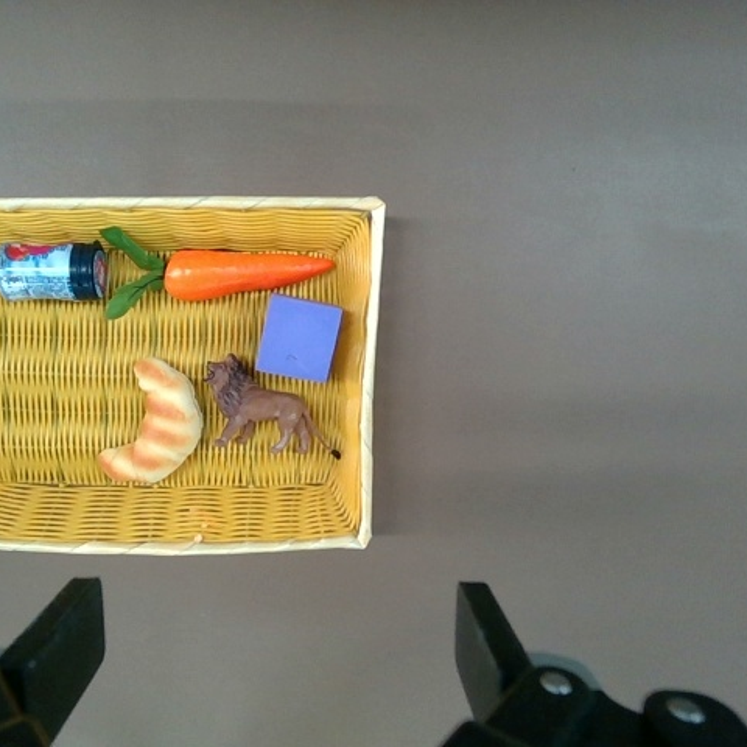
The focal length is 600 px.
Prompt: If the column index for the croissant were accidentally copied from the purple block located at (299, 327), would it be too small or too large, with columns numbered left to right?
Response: too large

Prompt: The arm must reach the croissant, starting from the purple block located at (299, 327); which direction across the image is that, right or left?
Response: left

